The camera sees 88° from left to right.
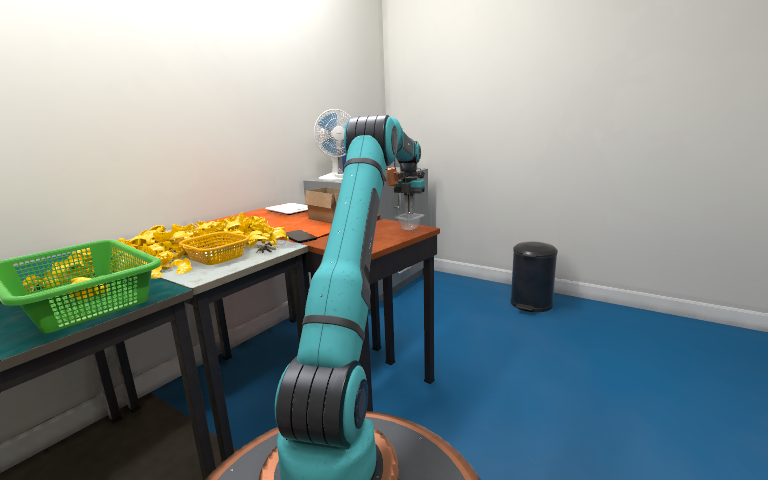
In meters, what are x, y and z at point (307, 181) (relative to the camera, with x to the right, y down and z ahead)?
(-0.456, -0.349, 2.378)

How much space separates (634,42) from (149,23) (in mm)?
2302

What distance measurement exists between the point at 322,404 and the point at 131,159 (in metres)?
1.456

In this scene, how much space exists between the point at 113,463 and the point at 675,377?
7.372ft

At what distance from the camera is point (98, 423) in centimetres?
159.2

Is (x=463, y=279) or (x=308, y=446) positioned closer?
(x=308, y=446)

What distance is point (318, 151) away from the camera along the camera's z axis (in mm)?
2476

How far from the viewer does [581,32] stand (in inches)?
86.63

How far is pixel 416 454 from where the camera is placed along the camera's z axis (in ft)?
2.726

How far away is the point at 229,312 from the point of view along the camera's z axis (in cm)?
208.2

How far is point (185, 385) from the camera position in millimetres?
1119

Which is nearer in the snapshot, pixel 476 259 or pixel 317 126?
pixel 317 126

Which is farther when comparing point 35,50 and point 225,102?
point 225,102

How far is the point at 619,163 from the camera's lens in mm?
2254

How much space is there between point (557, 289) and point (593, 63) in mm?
1361

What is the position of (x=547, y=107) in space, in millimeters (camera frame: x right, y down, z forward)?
(978, -793, 2389)

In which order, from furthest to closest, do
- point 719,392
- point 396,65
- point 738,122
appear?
point 396,65 → point 738,122 → point 719,392

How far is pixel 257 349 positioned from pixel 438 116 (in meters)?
1.908

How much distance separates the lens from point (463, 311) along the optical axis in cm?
241.6

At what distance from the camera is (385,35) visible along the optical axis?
112.61 inches

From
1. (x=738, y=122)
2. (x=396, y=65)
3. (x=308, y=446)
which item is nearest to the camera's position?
(x=308, y=446)

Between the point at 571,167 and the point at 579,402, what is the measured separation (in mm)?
1388

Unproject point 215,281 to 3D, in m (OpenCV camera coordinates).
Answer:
(-0.476, 0.117, 1.127)
